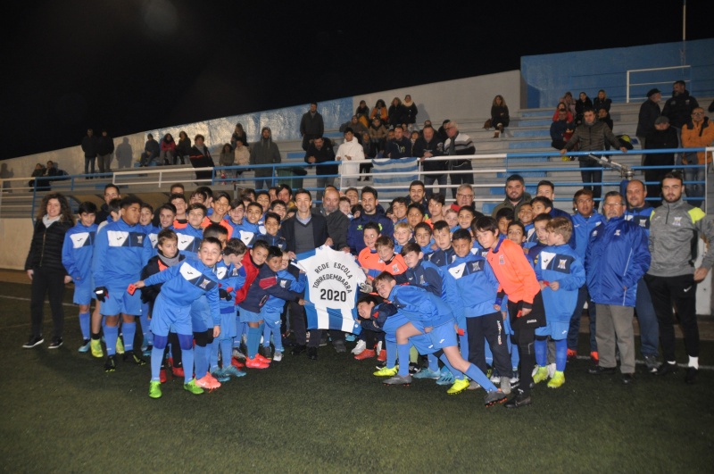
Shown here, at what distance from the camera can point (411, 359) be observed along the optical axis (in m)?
6.49

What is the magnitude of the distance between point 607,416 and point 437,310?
1787 millimetres

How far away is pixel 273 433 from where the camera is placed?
14.1ft

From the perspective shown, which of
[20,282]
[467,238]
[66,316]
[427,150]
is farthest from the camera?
[20,282]

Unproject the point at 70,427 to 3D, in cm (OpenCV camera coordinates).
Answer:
(-241, 160, 444)

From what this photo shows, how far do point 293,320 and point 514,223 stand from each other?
3.11 metres

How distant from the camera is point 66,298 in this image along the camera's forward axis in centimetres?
1150

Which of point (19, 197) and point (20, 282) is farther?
point (19, 197)

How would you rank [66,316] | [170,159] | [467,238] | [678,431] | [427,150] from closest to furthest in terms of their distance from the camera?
[678,431] < [467,238] < [66,316] < [427,150] < [170,159]

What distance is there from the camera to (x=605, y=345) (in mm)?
5887

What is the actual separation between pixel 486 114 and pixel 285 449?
1418 cm

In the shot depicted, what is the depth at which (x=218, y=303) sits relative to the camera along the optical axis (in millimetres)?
5645

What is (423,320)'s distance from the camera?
18.0ft

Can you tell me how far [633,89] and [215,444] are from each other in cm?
1627

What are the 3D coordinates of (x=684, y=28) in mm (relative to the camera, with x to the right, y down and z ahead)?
(9335, -5960, 15023)

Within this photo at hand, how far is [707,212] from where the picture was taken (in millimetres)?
8992

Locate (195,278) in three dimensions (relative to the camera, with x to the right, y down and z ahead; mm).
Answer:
(-1633, 425, 5336)

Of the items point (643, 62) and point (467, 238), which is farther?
point (643, 62)

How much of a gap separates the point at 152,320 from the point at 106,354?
1.96 metres

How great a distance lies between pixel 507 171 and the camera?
10.3 meters

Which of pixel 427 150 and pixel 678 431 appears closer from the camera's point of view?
pixel 678 431

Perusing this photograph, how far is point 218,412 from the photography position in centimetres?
478

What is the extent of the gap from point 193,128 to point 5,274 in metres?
7.80
